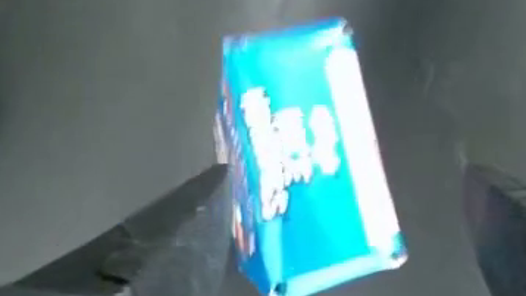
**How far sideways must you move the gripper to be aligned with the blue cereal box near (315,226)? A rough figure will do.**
1 cm to the left

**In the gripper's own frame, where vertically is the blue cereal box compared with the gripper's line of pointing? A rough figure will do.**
2 cm down

